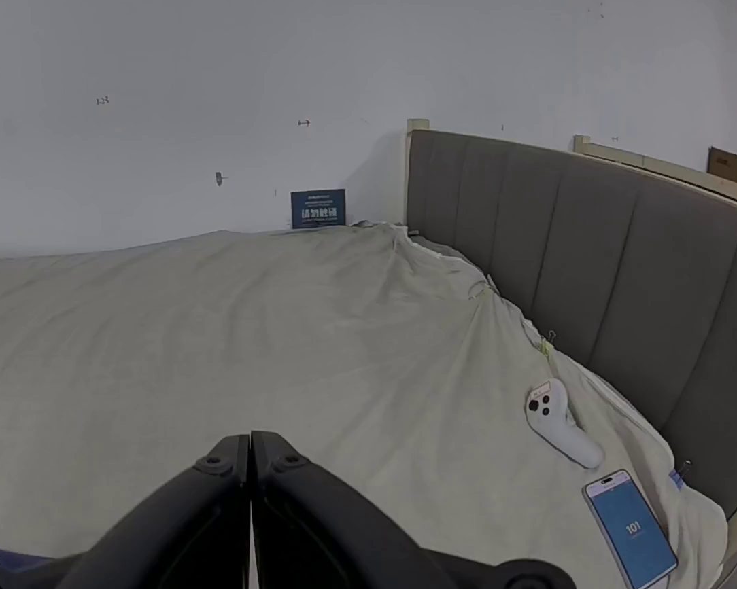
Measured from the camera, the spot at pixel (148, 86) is 87.3 cm away.
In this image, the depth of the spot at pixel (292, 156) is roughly 111.3 cm.
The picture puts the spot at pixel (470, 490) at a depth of 38.9 cm.
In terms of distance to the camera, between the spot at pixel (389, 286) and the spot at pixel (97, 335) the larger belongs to the spot at pixel (389, 286).
